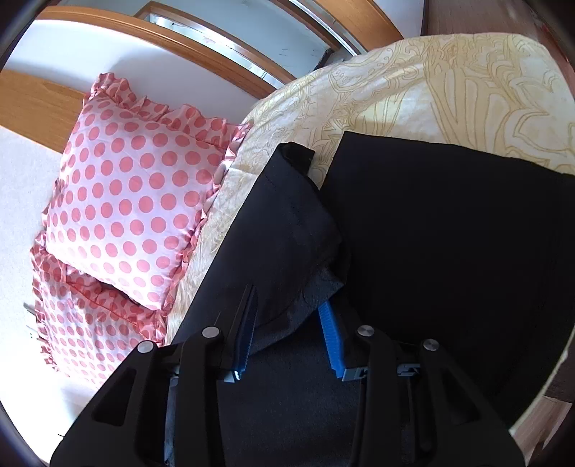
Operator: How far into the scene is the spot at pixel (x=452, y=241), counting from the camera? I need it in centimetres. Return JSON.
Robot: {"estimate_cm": 7.6}
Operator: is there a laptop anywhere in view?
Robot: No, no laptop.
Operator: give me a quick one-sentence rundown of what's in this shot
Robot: A gripper with dark fingers and blue tips is over a piece of black cloth on a bed with a cream patterned cover and pink polka-dot pillows.
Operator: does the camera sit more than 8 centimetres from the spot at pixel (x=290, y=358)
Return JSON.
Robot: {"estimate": true}
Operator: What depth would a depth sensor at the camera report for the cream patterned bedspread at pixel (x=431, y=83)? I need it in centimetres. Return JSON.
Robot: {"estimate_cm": 10.0}
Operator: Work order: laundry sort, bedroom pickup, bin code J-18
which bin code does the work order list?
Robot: J-18
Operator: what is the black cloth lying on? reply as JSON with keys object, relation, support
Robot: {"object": "black cloth", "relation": "on", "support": "cream patterned bedspread"}
